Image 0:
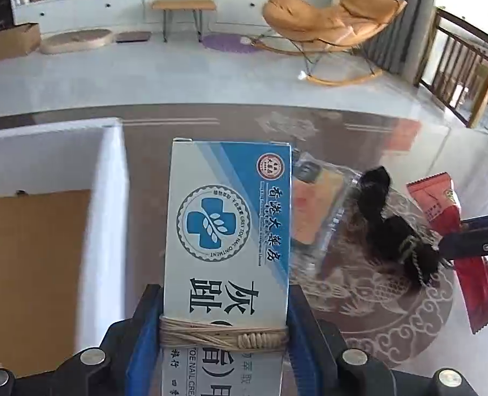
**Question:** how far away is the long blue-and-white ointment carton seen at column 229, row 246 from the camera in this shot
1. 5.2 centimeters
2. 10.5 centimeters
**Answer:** 2

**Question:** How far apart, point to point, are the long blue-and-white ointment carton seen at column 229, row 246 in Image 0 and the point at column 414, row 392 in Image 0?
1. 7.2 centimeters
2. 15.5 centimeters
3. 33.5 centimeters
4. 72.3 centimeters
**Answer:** 1

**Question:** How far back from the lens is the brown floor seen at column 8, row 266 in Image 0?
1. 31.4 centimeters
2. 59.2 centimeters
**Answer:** 1

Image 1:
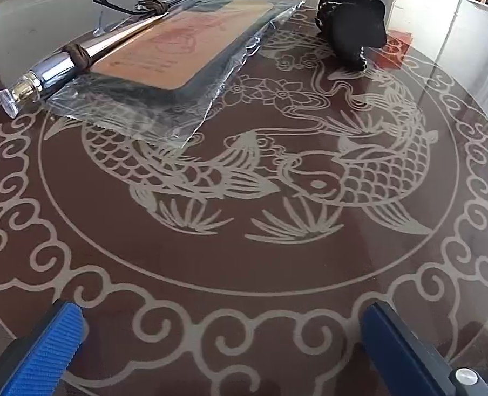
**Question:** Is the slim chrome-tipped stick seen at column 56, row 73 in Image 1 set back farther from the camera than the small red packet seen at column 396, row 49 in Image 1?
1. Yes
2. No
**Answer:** 2

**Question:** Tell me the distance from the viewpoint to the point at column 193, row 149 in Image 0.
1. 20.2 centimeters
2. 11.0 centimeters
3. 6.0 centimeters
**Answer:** 2

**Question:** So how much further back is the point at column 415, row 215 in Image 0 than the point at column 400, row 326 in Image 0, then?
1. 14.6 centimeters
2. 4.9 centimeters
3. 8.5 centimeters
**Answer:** 1

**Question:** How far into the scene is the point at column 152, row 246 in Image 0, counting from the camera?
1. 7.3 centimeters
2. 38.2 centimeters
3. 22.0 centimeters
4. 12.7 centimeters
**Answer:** 2

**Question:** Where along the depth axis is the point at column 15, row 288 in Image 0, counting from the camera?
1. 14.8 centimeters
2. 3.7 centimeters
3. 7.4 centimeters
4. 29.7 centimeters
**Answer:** 4

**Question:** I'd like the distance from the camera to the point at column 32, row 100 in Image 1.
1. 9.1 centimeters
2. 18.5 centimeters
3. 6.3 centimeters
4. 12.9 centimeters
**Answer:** 2

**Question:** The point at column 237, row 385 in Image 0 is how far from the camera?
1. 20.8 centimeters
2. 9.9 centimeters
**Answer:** 2

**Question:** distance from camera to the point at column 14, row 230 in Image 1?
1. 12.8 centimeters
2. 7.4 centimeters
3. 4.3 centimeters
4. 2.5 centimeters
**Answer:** 1

